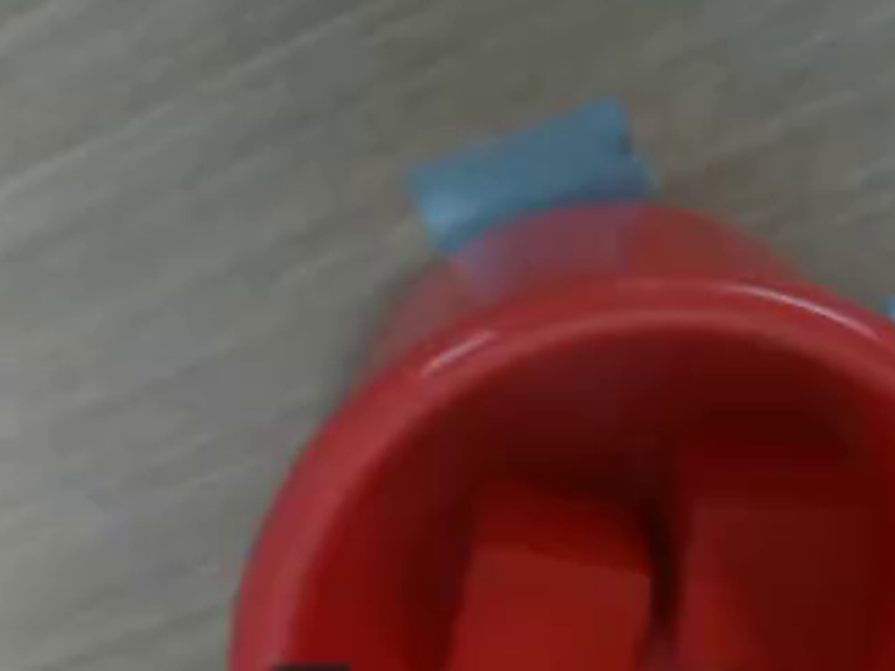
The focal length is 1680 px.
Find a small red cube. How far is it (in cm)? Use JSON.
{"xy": [553, 603], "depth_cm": 23.4}
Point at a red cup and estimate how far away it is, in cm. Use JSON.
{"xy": [553, 341], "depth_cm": 18.1}
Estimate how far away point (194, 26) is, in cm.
24.7
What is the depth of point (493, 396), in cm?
25.2
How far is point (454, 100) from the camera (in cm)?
25.0
